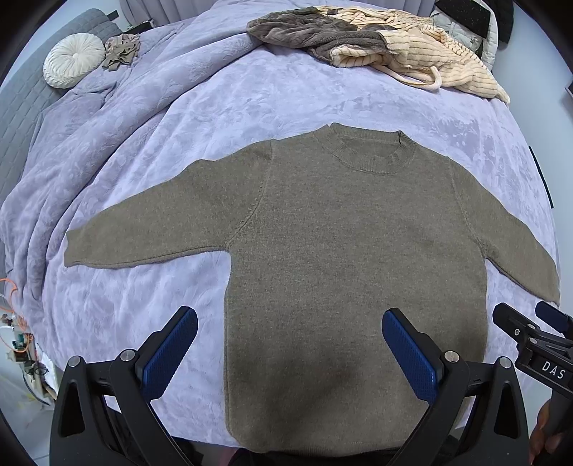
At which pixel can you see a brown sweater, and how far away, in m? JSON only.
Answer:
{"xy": [351, 258], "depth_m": 0.285}

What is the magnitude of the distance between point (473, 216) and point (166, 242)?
522 millimetres

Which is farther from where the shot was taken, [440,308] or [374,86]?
[374,86]

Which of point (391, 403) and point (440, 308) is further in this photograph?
point (440, 308)

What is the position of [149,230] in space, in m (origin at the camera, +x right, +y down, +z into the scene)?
(-0.227, -0.021, 0.314)

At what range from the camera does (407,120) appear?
0.338 m

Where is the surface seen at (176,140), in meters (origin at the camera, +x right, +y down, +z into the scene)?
(-0.213, -0.197, 0.354)

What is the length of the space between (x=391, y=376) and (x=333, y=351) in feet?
0.302

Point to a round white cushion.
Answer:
[73, 59]

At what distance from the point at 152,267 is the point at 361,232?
1.042 feet

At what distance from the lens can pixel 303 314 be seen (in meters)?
0.268

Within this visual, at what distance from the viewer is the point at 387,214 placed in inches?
11.87

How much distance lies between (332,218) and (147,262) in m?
0.294

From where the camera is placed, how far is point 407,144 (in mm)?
323

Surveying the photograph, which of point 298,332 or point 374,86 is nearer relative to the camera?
point 298,332

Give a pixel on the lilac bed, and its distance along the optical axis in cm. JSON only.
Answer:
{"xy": [250, 107], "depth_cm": 36.3}

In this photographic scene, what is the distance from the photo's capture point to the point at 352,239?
11.53 inches

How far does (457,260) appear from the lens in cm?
27.3

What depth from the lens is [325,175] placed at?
0.321 meters

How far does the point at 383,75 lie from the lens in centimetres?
38.6
